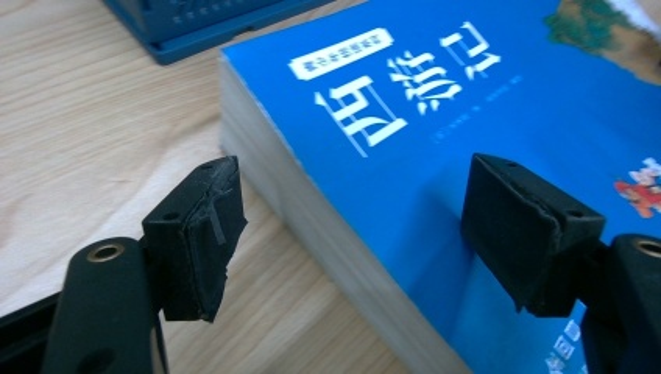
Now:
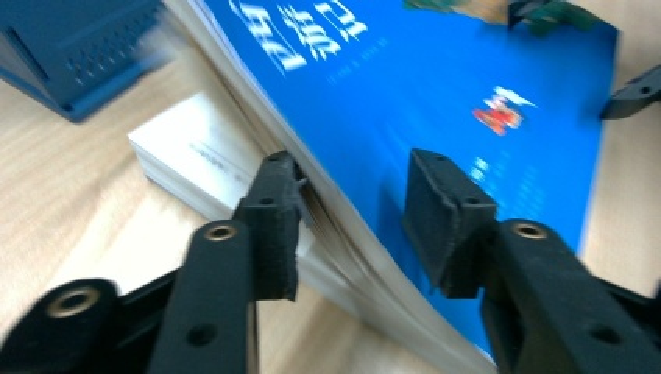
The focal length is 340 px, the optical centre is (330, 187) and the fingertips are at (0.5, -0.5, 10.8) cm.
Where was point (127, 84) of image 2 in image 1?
[236, 33]
